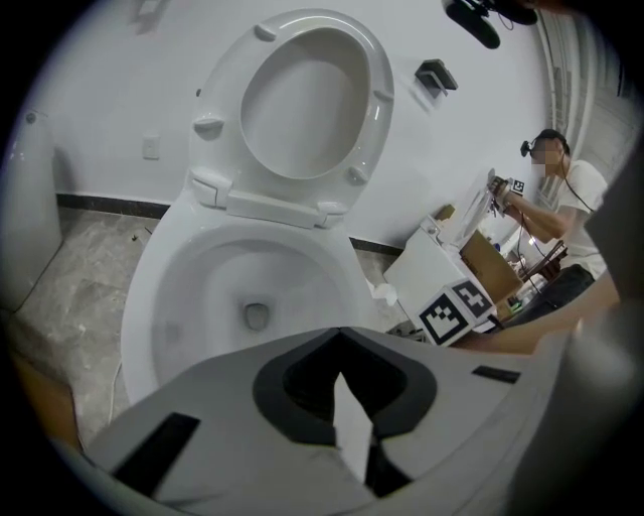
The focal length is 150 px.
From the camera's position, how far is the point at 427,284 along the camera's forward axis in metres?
0.748

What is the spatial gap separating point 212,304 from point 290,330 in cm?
18.3

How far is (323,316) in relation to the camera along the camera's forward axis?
0.306 m

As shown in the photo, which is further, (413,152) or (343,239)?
(413,152)

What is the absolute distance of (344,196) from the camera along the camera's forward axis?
321 millimetres

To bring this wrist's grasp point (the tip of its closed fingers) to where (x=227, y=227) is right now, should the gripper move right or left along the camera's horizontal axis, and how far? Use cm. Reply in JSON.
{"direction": "left", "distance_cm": 18.7}

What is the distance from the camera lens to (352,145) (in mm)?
251

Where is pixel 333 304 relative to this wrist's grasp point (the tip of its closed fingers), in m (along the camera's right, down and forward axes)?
(-0.006, 0.047, 0.178)

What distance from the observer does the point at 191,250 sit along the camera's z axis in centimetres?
17.6

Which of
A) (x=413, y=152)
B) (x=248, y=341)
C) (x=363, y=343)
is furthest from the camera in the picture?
(x=413, y=152)

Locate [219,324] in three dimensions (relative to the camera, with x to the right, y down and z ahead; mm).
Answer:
(-236, 147, 257)

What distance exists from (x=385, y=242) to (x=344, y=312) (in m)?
1.000

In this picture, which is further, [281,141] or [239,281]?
[239,281]

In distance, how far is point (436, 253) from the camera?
2.324 feet

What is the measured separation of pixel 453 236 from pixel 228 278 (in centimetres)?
93.6

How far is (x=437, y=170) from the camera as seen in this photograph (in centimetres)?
75.0

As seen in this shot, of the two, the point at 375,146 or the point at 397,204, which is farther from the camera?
the point at 397,204

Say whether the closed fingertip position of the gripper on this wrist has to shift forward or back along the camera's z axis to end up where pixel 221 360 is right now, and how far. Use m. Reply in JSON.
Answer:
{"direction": "back", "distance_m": 0.053}

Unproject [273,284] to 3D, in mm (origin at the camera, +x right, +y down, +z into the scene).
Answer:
(-153, 79, 370)

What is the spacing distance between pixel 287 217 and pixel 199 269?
187mm

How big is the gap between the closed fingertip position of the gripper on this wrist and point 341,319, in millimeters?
162

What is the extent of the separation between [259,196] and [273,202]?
0.093 feet

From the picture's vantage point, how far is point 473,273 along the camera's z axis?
783mm

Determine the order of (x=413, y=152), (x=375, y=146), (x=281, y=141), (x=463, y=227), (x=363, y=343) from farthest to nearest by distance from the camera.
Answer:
(x=463, y=227)
(x=413, y=152)
(x=375, y=146)
(x=281, y=141)
(x=363, y=343)

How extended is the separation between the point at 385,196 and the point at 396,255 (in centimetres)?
66.6

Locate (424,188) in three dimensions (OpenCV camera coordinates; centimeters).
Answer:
(58.4, -41.5, 83.8)

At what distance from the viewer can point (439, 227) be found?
2.280ft
